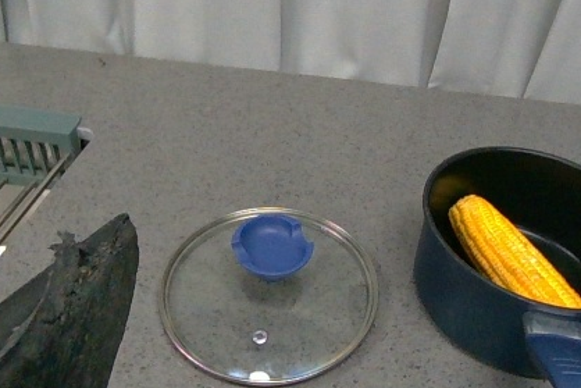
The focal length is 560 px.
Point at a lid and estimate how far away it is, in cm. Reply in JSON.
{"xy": [256, 327], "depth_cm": 40.7}
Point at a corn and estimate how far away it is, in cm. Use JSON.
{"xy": [498, 249], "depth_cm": 40.9}
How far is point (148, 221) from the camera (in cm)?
49.6
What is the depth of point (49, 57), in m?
0.746
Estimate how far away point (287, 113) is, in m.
0.661
